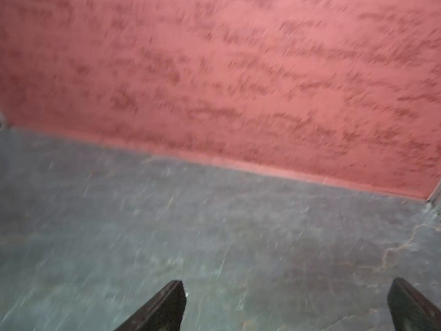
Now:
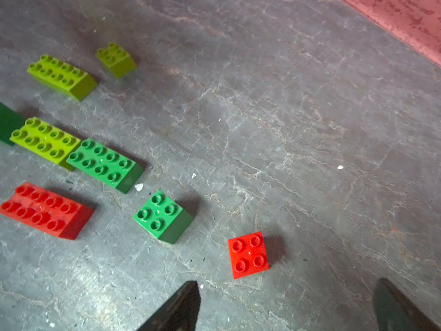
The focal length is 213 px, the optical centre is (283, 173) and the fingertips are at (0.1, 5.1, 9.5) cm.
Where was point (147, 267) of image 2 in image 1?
out of view
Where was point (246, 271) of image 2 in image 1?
out of view
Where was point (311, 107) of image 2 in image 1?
[146, 257]
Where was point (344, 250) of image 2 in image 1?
out of view
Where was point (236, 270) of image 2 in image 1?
out of view
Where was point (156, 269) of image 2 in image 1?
out of view
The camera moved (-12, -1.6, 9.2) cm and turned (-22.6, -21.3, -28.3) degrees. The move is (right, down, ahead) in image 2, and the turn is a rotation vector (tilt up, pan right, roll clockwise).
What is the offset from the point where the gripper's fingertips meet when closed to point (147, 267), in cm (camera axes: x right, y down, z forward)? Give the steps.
Same point in image 1: out of view, so can't triangulate
Depth ≈ 21.2 cm
Right of the camera ≈ -13.6 cm
Down from the camera ≈ 8.8 cm
From the fingertips = (right, down, depth) − fingertips = (-13.6, 8.8, 21.2) − (0.1, 5.1, 9.5) = (-13.7, 3.7, 11.7) cm
Would closing now pinch that exact spot? no
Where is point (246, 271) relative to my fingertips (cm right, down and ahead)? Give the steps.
Same point in image 1: out of view, so can't triangulate
Depth ≈ 18.5 cm
Right of the camera ≈ -3.3 cm
Down from the camera ≈ 8.0 cm
From the fingertips = (right, down, depth) − fingertips = (-3.3, 8.0, 18.5) − (0.1, 5.1, 9.5) = (-3.4, 2.9, 9.0) cm
Would closing now pinch that exact spot? no
